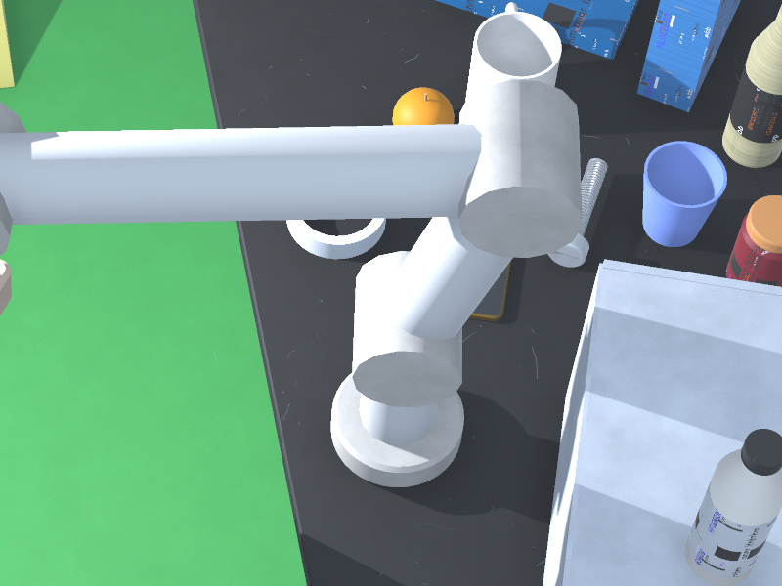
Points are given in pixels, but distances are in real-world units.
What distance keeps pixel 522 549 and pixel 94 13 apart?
159.7 centimetres

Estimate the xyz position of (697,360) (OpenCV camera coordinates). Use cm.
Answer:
(24.6, 5.5, 162.6)

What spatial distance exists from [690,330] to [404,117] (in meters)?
0.445

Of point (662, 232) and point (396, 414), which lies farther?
point (662, 232)

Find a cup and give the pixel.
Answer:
(683, 186)

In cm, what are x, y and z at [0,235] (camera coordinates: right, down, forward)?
(-28.5, -4.2, 147.9)

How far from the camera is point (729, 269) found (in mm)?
1918

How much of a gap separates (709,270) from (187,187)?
0.658 meters

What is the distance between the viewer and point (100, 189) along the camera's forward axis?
1470 mm

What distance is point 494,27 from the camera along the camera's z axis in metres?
1.994

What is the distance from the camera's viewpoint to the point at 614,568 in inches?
59.83

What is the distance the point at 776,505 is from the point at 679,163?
58.6 cm

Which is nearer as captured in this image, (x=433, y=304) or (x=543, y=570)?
(x=433, y=304)

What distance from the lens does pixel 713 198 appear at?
6.191ft

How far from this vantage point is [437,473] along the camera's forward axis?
5.878 feet

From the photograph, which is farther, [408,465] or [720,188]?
[720,188]

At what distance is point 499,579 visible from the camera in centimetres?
174.9

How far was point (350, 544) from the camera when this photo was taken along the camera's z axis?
1.759 metres
